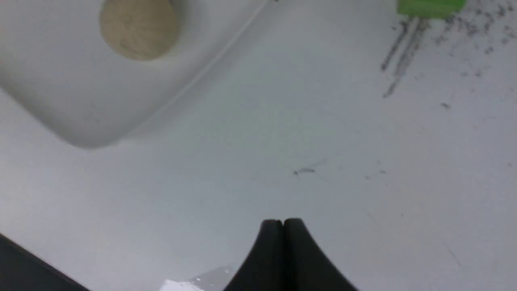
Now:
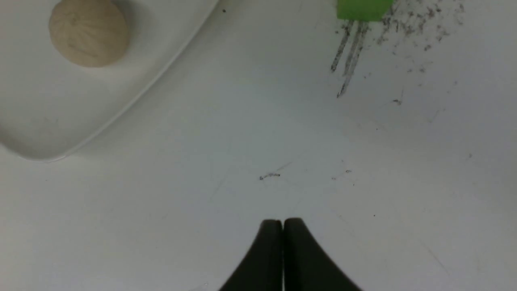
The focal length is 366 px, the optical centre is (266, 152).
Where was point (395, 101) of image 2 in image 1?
[444, 106]
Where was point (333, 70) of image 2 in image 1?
[382, 69]
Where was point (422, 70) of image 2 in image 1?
[479, 75]
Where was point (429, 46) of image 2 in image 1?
[492, 49]
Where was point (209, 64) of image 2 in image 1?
[256, 58]
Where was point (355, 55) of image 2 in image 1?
[409, 55]
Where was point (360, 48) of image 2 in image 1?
[416, 47]
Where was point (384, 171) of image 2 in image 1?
[422, 176]
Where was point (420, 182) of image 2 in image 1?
[457, 189]
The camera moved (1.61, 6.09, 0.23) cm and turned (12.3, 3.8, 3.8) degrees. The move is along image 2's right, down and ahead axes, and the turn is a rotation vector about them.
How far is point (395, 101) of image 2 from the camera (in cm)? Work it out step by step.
In image 1: (444, 106)
Lens distortion: small
Corrected for the turn = (444, 106) rotated by (-12.3, -3.8, -3.8) degrees = (413, 175)
Parallax in y = 175 − 101 = 74 px
Pixels from centre = 175 − 152 = 23 px
Depth = (focal length × move down − pixels from centre × move ahead) ÷ parallax = (366 × 6.09 − 23 × 0.23) ÷ 74 = (2228.94 − 5.29) ÷ 74 = 2223.65 ÷ 74 = 30.0 cm
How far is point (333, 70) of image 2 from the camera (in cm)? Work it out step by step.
In image 1: (382, 69)
Lens distortion: small
Corrected for the turn = (382, 69) rotated by (-12.3, -3.8, -3.8) degrees = (350, 143)
Parallax in y = 143 − 70 = 73 px
Pixels from centre = 143 − 152 = -9 px
Depth = (focal length × move down − pixels from centre × move ahead) ÷ parallax = (366 × 6.09 − (-9) × 0.23) ÷ 73 = (2228.94 − (-2.07)) ÷ 73 = 2231.01 ÷ 73 = 30.6 cm
